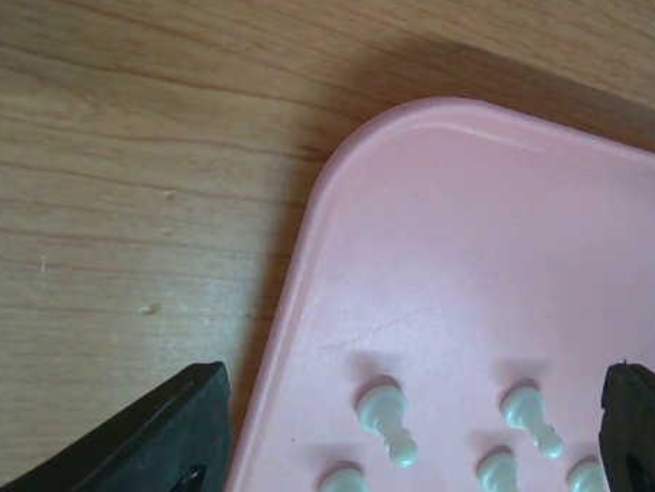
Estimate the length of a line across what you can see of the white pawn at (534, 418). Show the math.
Actual size: about 2.4 cm
Endpoints: (509, 393), (563, 447)
Size in the image = sqrt((563 - 509)^2 + (447 - 393)^2) = 76 px
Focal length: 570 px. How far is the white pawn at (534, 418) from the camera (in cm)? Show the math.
Depth = focal length * actual size / size in the image = 570 * 2.4 / 76 = 18.0 cm
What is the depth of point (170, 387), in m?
0.081
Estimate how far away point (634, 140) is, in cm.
17.4
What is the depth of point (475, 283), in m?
0.171
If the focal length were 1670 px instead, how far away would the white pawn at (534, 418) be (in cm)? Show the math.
Depth = focal length * actual size / size in the image = 1670 * 2.4 / 76 = 52.7 cm
